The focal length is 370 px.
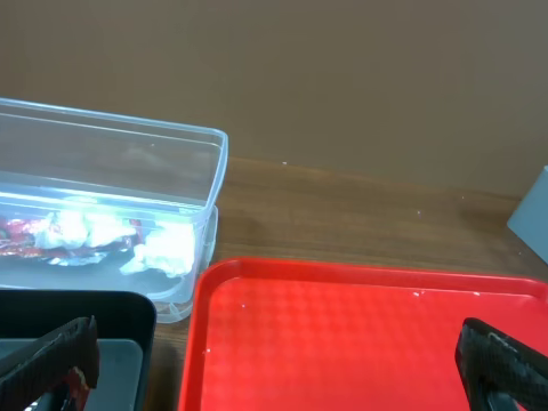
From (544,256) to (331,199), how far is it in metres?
0.293

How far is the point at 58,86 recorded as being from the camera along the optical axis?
54.3cm

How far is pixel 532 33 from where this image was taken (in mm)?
523

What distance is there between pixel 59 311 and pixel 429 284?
0.341 m

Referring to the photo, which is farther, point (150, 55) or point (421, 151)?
point (421, 151)

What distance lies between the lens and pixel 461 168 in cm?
62.9

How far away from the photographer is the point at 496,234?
526 millimetres

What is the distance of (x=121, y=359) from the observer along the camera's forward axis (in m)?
0.264

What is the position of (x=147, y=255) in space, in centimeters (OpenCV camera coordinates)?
(-10.8, 4.3, 32.0)

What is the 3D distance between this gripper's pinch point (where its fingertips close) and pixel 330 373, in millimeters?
212

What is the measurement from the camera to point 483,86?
0.559 metres

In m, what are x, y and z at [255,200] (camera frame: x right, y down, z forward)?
(-0.025, -0.007, 0.499)

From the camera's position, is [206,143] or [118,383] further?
[206,143]

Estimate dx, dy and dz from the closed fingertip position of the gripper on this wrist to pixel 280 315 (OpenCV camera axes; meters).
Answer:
(0.005, 0.062, 0.229)

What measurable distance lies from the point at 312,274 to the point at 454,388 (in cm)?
15.3

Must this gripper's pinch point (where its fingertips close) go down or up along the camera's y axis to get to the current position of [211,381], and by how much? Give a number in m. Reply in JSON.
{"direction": "down", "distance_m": 0.090}

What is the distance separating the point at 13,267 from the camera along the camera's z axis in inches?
12.43

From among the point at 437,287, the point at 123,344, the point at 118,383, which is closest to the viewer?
the point at 118,383

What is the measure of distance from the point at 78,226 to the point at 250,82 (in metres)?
0.333

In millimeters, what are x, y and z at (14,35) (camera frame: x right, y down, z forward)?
(-354, -231, 507)

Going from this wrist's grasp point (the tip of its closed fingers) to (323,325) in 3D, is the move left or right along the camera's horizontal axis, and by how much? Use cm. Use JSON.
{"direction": "right", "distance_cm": 4.3}

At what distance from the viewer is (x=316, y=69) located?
0.541 m

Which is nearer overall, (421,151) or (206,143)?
(206,143)

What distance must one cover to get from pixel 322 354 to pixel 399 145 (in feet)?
1.360

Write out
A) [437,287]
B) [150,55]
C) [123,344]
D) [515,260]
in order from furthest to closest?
1. [150,55]
2. [515,260]
3. [437,287]
4. [123,344]

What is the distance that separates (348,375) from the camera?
283 millimetres

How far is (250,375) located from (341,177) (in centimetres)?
40.4
